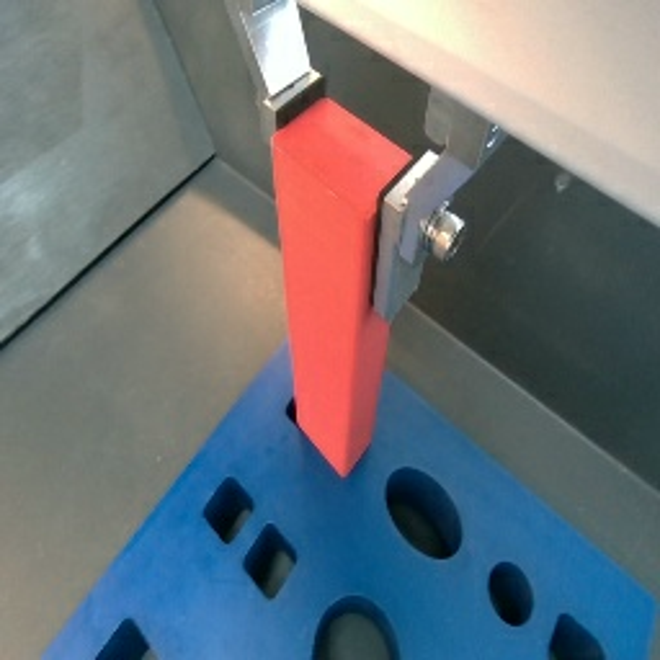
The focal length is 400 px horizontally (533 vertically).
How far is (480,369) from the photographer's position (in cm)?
31.5

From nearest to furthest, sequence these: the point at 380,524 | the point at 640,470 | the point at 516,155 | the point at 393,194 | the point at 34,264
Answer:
the point at 393,194 → the point at 380,524 → the point at 516,155 → the point at 640,470 → the point at 34,264

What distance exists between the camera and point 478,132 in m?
0.097

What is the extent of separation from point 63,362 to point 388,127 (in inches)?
11.72

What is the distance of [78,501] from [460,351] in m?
0.295

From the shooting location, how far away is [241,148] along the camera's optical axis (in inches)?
16.08

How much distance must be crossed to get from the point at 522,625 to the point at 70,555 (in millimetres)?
274

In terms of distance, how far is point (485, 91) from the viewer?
0.072 meters

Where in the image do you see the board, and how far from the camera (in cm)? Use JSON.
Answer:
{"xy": [233, 594], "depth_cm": 20.5}

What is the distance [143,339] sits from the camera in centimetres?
33.8

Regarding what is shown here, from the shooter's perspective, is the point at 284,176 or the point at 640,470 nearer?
the point at 284,176

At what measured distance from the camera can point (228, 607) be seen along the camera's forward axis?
0.202 meters

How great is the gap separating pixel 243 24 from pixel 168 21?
36.5 centimetres

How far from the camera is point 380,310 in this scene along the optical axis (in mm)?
133

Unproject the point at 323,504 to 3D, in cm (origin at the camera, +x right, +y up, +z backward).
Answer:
(0.1, -7.3, -22.4)

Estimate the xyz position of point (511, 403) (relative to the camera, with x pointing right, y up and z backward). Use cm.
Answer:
(14.2, -4.2, -30.1)

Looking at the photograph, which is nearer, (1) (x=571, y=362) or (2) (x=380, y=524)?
(2) (x=380, y=524)

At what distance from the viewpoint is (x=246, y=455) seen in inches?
9.38

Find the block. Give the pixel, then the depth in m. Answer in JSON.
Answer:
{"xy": [336, 284], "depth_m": 0.134}
